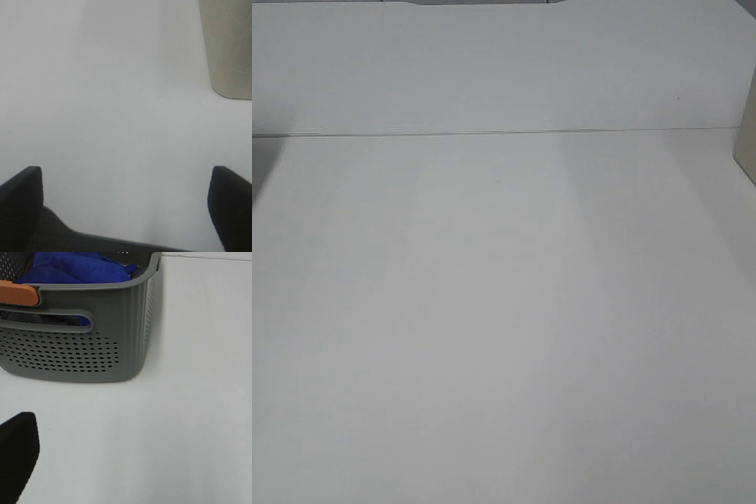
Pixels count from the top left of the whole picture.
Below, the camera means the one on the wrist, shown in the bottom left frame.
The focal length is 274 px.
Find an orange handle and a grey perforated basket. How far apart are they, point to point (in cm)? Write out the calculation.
Orange handle: at (3, 291), depth ≈ 28.1 cm
Grey perforated basket: at (76, 348), depth ≈ 36.3 cm
Difference in the image plane ≈ 7.5 cm
Depth difference = 36.3 - 28.1 = 8.2 cm
Total distance = √(difference in the image plane² + depth difference²) = √(7.5² + 8.2²) = 11.1 cm
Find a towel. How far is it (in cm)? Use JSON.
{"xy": [73, 264], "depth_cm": 47.1}
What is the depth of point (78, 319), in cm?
39.9
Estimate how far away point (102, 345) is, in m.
0.357
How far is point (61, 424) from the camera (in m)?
0.386
